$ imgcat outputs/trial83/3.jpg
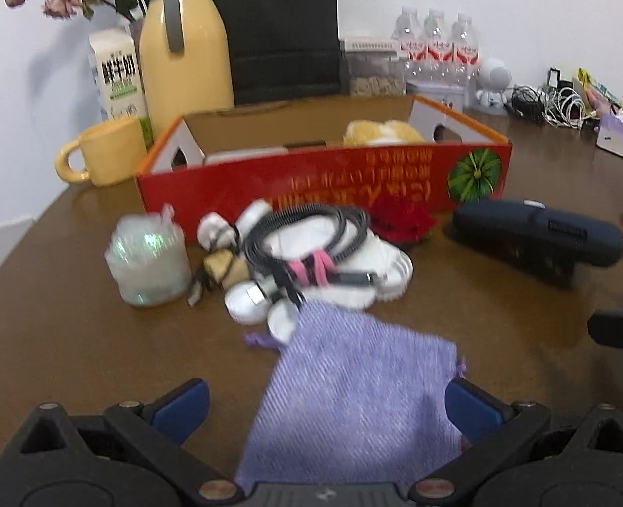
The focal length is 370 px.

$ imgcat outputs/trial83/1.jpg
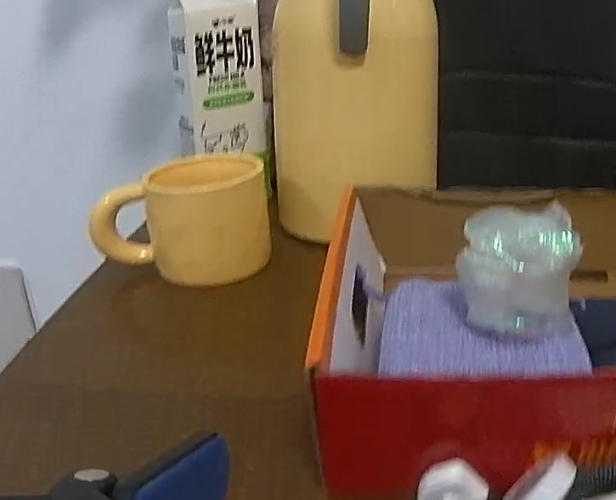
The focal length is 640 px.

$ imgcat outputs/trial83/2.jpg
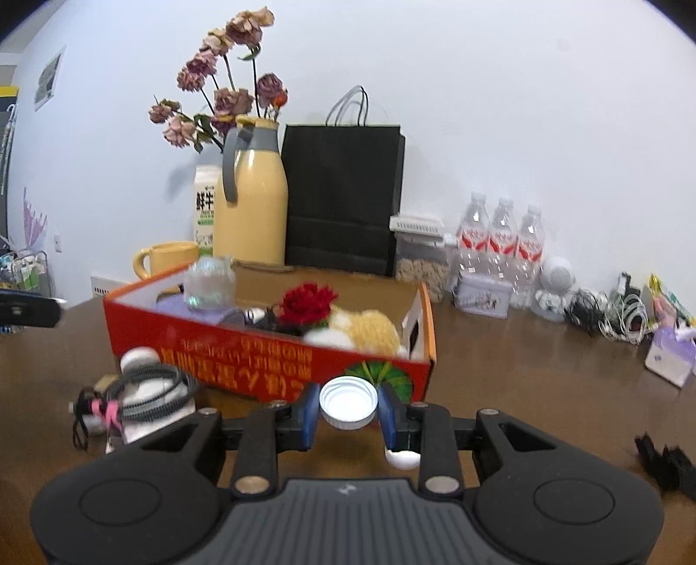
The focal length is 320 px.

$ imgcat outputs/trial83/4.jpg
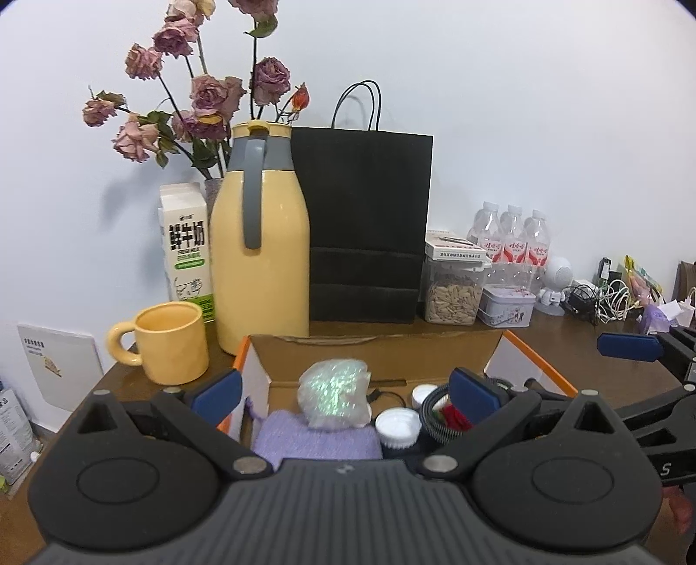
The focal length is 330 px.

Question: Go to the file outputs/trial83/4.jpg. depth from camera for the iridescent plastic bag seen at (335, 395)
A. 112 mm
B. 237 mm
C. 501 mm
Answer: B

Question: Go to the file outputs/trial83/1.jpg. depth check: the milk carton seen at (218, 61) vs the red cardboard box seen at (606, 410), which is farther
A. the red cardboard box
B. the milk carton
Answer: B

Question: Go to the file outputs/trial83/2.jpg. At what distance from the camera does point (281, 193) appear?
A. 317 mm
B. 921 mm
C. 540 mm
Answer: C

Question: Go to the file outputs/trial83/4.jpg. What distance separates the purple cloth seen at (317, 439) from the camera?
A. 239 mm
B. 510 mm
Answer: A

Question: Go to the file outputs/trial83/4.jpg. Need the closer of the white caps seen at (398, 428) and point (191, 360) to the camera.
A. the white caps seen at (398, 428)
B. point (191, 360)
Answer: A

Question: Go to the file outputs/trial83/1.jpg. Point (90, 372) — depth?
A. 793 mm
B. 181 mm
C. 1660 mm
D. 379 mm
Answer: D

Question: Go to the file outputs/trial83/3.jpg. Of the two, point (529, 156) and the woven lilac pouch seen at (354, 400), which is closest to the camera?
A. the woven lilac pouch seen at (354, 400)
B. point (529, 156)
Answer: A

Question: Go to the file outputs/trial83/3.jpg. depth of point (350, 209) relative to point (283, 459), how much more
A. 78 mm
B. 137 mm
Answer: B

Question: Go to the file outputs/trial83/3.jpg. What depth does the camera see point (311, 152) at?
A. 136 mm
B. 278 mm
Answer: B

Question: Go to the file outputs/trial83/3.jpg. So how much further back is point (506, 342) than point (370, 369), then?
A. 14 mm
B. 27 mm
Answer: B

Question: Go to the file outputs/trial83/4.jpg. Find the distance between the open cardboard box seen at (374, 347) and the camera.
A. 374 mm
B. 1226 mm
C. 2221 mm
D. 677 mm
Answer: A

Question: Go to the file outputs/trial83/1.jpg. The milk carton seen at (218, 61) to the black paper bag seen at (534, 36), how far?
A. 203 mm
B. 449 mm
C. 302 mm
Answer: C

